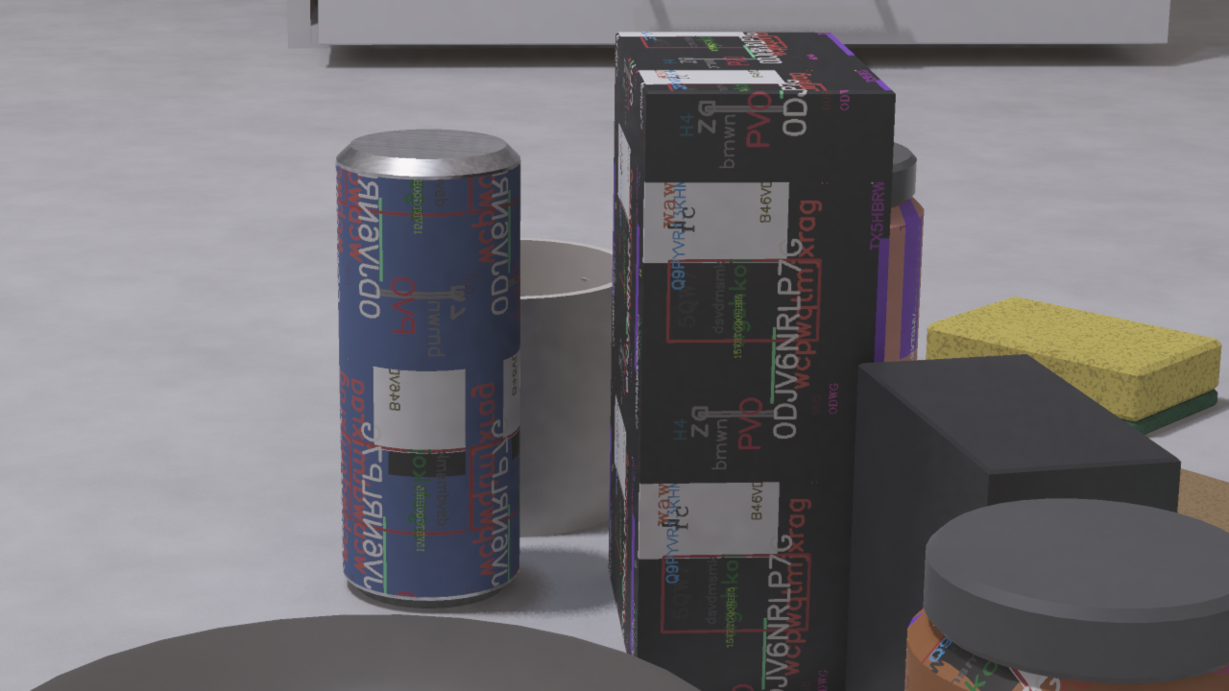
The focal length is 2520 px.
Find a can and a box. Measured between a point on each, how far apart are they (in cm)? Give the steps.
Can: pixel (429, 365), depth ~ 71.4 cm
Box: pixel (742, 347), depth ~ 65.0 cm
Offset in the image plane ~ 8.6 cm
Depth offset = 71.4 - 65.0 = 6.4 cm
Total distance = sqrt(offset in the image plane**2 + depth offset**2) = sqrt(8.6**2 + 6.4**2) = 10.7 cm
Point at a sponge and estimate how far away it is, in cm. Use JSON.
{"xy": [1094, 356], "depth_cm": 91.5}
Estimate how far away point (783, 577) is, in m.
0.668
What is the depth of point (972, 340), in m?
0.944
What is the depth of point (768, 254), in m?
0.644
